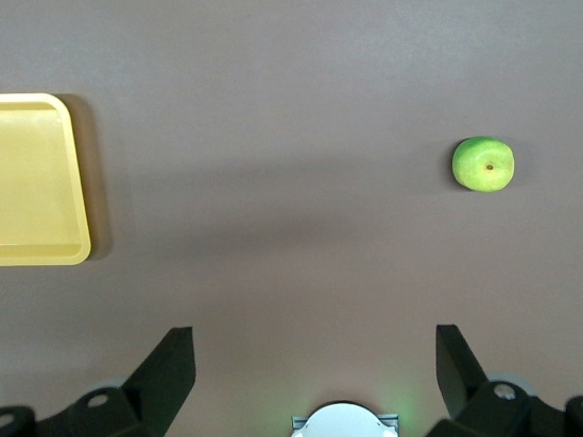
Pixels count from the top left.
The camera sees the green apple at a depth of 547 mm.
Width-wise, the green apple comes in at 79 mm.
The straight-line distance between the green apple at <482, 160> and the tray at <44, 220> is 685 mm.
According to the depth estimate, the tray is 658 mm from the camera.
